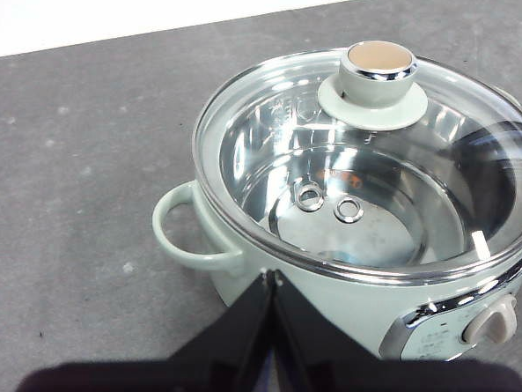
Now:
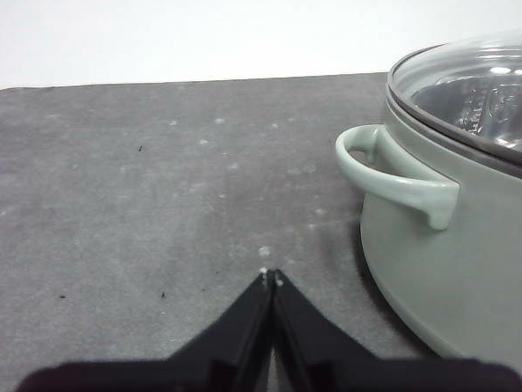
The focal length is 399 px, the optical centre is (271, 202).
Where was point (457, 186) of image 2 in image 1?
[241, 252]
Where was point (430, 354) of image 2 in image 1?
hidden
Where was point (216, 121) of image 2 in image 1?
[60, 111]
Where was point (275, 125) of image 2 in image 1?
[123, 109]
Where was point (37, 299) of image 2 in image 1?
out of view
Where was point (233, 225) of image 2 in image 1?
[96, 244]
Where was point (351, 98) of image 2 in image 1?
[199, 61]
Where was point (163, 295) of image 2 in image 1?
[41, 335]
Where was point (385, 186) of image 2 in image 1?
[190, 261]
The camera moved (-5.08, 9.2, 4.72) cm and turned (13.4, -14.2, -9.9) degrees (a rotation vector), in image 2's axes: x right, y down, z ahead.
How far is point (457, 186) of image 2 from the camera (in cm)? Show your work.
Match in image 1: (241, 252)
Lens distortion: small
Without the rotation = (241, 252) rotated by (-13.4, 14.2, 9.9) degrees = (324, 355)
Shift in y = 355 - 186 = 169 px
Pixels from centre = 355 - 202 = 153 px
Depth = (focal length * move down - pixels from centre * move ahead) / shift = (399 * 9.2 - 153 * 4.72) / 169 = (3670.8 - 722.16) / 169 = 2948.64 / 169 = 17.4 cm
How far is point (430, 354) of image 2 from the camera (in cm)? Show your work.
Match in image 1: hidden, so can't triangulate
Estimated depth ~ 24.0 cm
